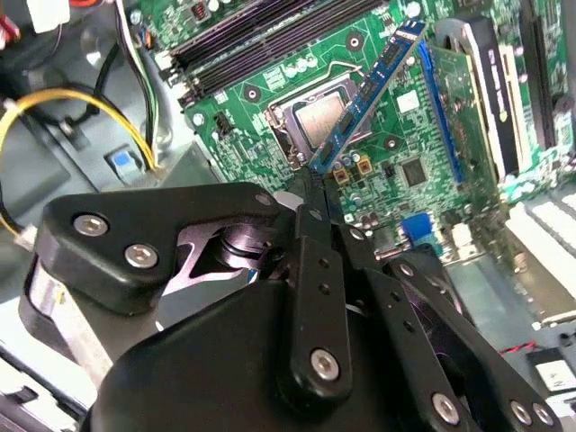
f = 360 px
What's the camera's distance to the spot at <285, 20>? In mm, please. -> About 222 mm from the camera.
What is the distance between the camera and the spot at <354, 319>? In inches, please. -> Close to 4 in.
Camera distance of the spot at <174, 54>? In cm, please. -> It's 22 cm away.
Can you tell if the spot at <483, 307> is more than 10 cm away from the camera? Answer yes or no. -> Yes
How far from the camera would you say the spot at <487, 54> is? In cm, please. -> Roughly 17 cm from the viewpoint.
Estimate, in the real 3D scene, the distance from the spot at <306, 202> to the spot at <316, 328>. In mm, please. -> Roughly 74 mm.
